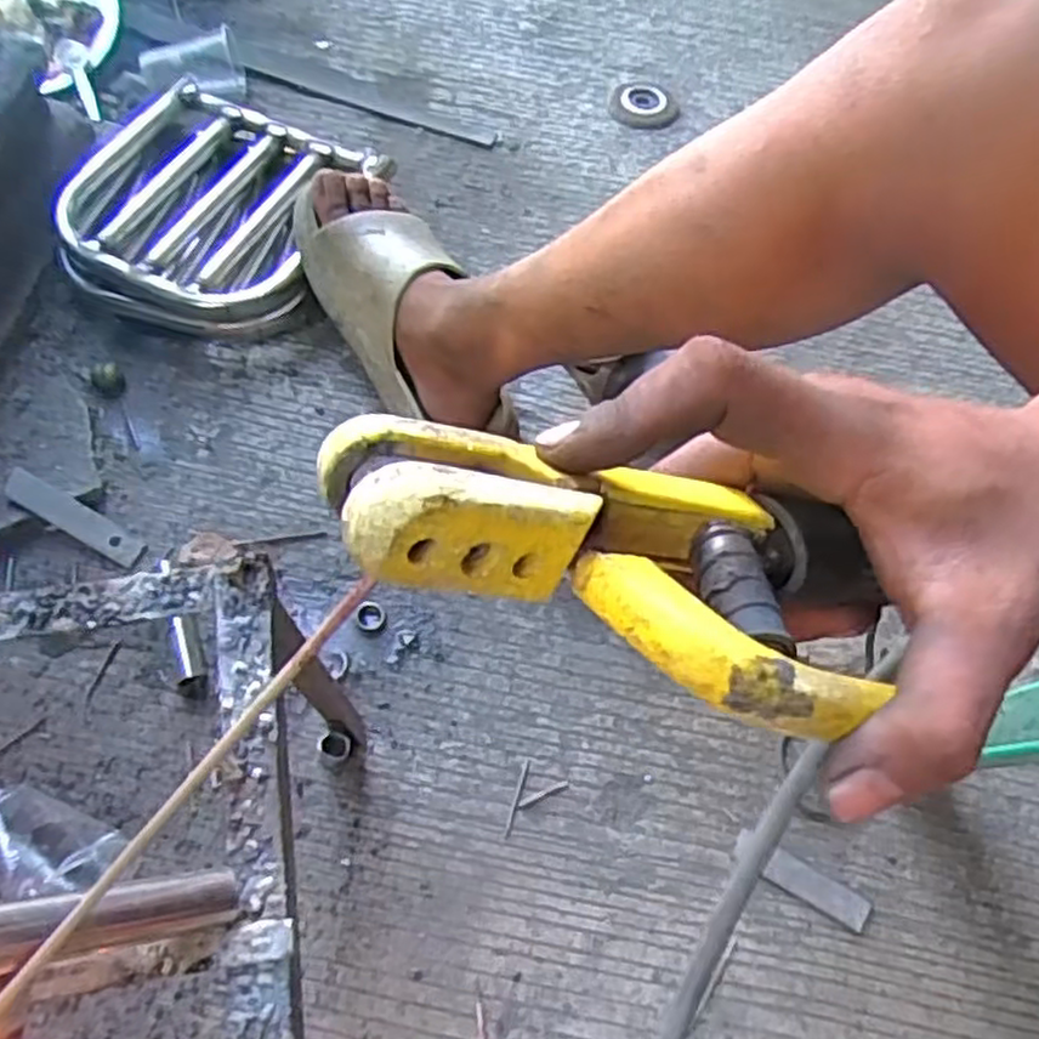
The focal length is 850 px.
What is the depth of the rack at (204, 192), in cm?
80.7
